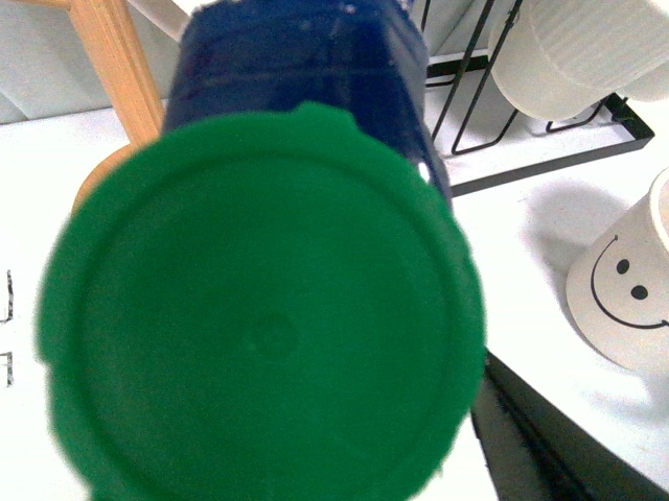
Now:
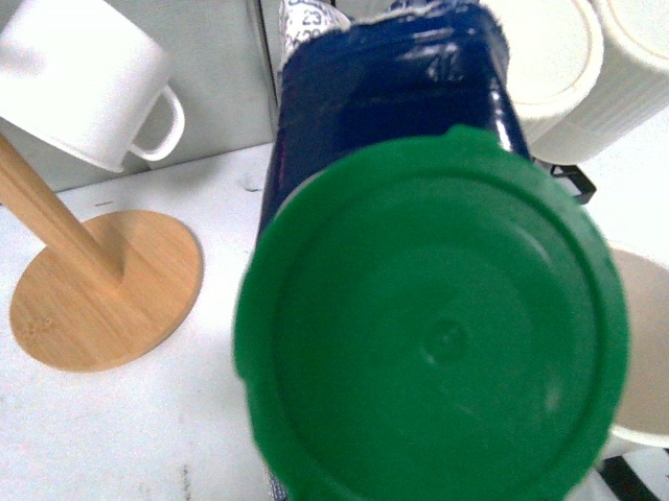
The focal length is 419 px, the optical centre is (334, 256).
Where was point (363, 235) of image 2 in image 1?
moved
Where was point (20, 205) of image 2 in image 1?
[128, 96]
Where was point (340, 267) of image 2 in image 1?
moved
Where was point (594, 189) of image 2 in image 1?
[652, 134]
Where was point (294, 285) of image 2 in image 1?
moved
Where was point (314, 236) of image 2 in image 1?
moved
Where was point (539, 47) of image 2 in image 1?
out of view
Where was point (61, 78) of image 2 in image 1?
out of view
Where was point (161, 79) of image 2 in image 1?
out of view
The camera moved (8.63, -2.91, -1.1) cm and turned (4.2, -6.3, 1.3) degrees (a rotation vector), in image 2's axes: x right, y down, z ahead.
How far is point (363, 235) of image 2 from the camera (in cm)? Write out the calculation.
In image 1: it moved, so can't triangulate
Estimated depth ≈ 6.1 cm
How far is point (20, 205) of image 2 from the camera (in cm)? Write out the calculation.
In image 1: (128, 96)
Lens distortion: small
Corrected for the turn = (128, 96) rotated by (-4.2, 6.3, -1.3) degrees = (184, 141)
Disparity in x = 184 − 20 = 164 px
Pixels from centre = 184 − 334 = -150 px
Depth = (focal length × move right − pixels from centre × move ahead) / disparity = (419 × 8.63 − (-150) × (-1.1)) / 164 = (3615.97 − 165) / 164 = 3450.97 / 164 = 21.0 cm
